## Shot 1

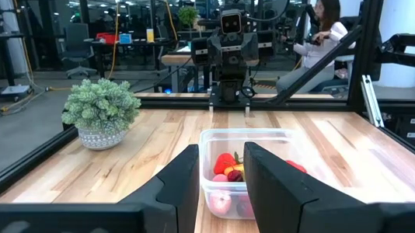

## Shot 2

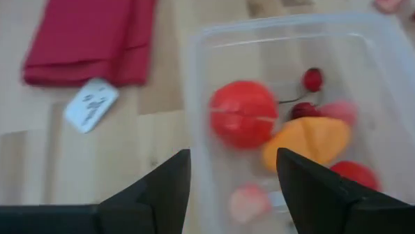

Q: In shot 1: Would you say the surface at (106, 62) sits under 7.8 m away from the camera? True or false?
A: True
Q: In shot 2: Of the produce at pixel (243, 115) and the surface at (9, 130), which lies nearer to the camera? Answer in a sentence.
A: Of the produce at pixel (243, 115) and the surface at (9, 130), nearest the camera position is the produce at pixel (243, 115).
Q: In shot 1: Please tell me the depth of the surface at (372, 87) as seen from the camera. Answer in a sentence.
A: The image puts the surface at (372, 87) at a depth of 0.7 m.
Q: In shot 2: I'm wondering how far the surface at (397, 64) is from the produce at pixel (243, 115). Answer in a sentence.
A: The estimated distance from the surface at (397, 64) to the produce at pixel (243, 115) is 0.2 m.
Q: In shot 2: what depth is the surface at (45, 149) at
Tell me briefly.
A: The scene depth at the surface at (45, 149) is 0.2 m.
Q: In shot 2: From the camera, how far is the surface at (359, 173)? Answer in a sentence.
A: The distance from the camera to the surface at (359, 173) comes out to 0.2 m.
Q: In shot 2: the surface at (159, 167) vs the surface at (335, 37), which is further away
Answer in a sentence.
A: Given the surface at (159, 167) and the surface at (335, 37), the farther one from the lens is the surface at (335, 37).
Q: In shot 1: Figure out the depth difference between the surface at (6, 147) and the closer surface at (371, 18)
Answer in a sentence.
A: Depth-wise, the surface at (6, 147) exceeds the surface at (371, 18) by 1.6 m.
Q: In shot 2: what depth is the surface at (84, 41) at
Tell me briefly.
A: The surface at (84, 41) is at a depth of 0.2 m.
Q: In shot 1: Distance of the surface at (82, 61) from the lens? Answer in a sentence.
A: The range from the camera to the surface at (82, 61) is 4.2 m.
